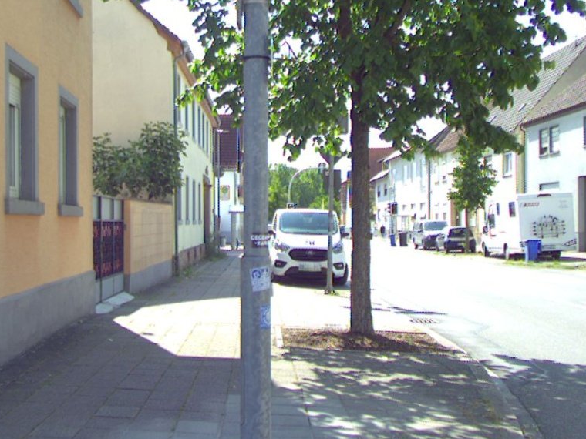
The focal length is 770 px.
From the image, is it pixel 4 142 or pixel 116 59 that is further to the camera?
pixel 116 59

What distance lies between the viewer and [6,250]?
286 inches

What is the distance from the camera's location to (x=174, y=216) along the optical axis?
21.9 metres

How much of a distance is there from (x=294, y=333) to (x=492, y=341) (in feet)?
8.72

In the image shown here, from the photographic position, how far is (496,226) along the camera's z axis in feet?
123

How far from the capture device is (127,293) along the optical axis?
48.0 ft

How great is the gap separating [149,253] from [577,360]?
10547 millimetres

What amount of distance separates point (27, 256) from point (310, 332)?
3606 mm

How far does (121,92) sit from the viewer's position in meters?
21.4

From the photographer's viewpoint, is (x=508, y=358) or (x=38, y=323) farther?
(x=508, y=358)

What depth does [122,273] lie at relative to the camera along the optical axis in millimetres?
14947

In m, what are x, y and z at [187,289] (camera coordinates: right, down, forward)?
(-2.33, 1.47, 16.67)

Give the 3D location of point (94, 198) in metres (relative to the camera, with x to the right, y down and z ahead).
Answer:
(-3.33, -0.34, 12.49)

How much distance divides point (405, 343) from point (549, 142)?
37.7 metres

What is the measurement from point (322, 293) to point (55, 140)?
8.57 meters

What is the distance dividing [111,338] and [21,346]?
125cm

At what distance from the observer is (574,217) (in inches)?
1334

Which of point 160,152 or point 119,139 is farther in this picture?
point 119,139

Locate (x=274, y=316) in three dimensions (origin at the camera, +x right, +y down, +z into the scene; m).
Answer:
(-0.31, 1.48, 12.16)

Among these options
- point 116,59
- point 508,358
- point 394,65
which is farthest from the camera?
point 116,59

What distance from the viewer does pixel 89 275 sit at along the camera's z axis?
37.3 feet

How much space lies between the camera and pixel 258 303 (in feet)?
46.6

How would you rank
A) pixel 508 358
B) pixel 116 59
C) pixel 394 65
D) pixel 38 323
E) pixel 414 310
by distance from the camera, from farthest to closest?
pixel 116 59
pixel 414 310
pixel 394 65
pixel 508 358
pixel 38 323
